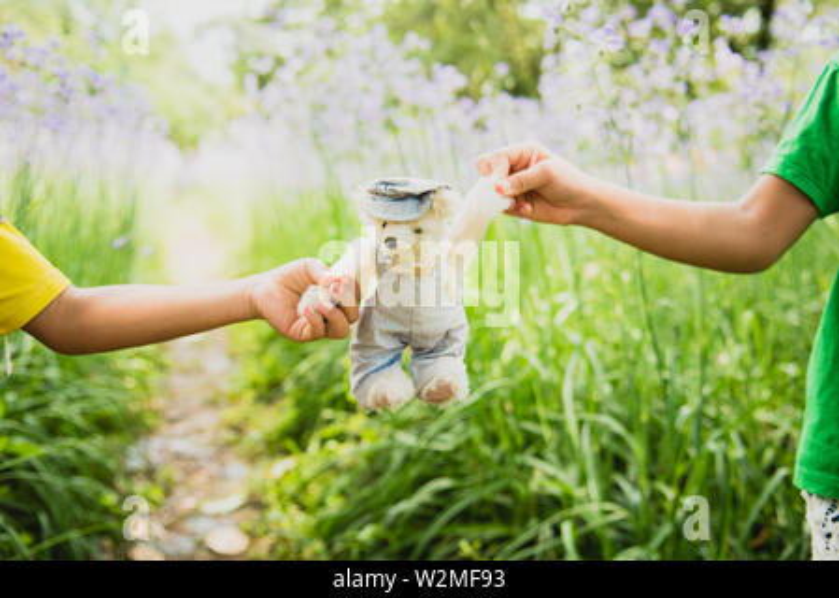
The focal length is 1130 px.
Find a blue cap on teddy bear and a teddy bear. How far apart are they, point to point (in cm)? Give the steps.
Blue cap on teddy bear: at (400, 199), depth: about 94.6 cm
Teddy bear: at (410, 288), depth: about 97.5 cm
Gap across the image: about 7.5 cm
Depth gap = 97.5 - 94.6 = 2.9 cm
Total distance = sqrt(gap across the image^2 + depth gap^2) = sqrt(7.5^2 + 2.9^2) = 8.0 cm
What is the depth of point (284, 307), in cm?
107.0
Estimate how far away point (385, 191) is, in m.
0.94
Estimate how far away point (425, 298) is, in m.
0.97
